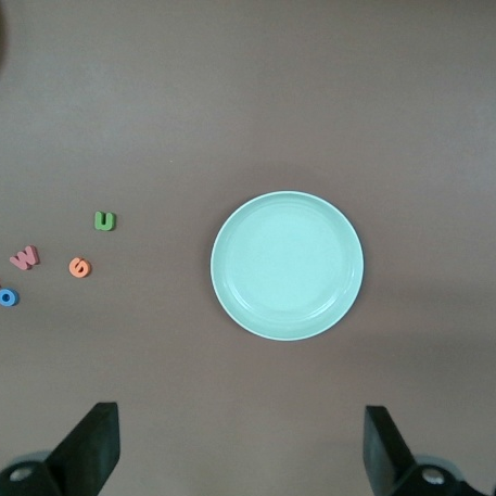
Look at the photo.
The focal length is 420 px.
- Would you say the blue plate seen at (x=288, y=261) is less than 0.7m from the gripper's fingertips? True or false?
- True.
